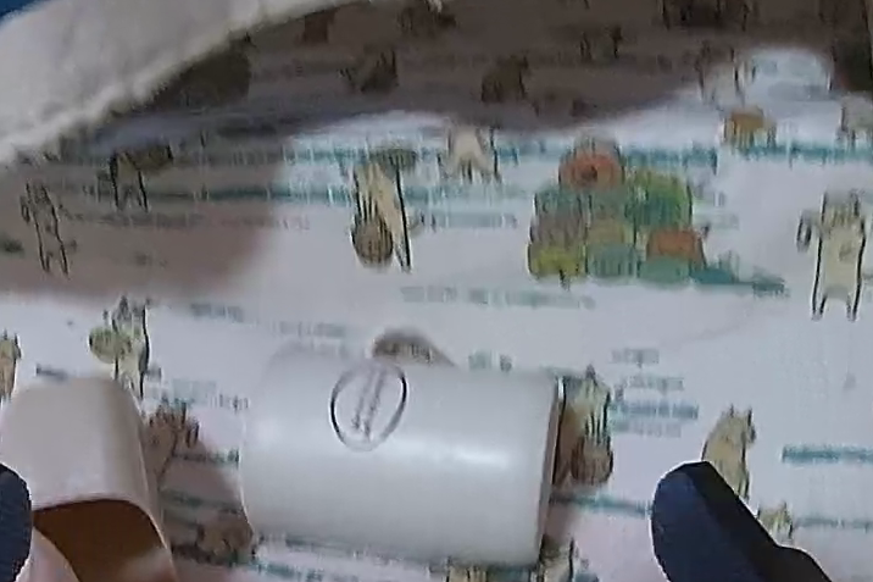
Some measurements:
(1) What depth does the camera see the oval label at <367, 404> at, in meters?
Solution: Its depth is about 0.266 m.
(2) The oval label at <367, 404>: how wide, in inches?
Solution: Somewhere near 1.1 in.
